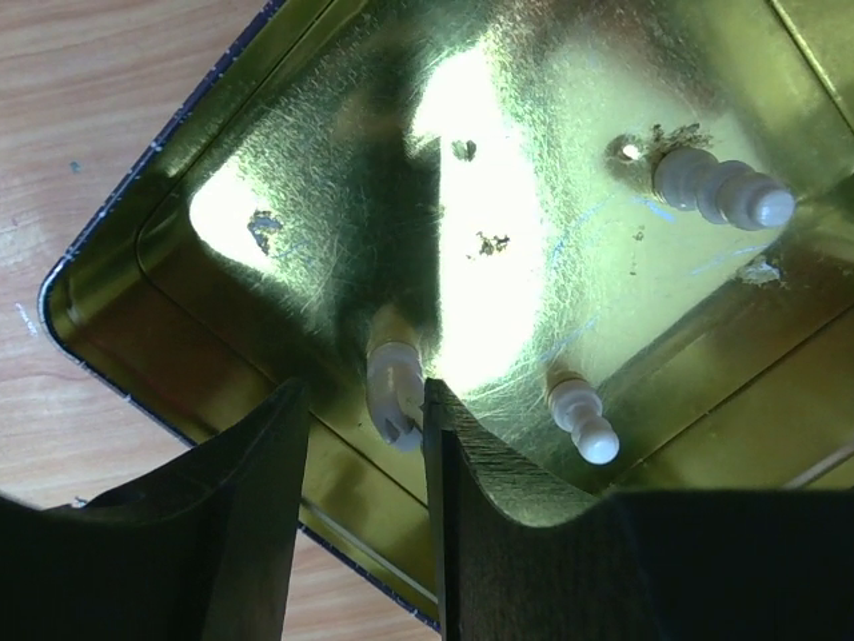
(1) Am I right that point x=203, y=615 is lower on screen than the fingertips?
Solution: Yes.
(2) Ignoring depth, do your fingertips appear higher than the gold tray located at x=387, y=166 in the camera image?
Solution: No.
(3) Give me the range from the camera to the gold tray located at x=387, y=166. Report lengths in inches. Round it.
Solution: 6 inches from the camera.
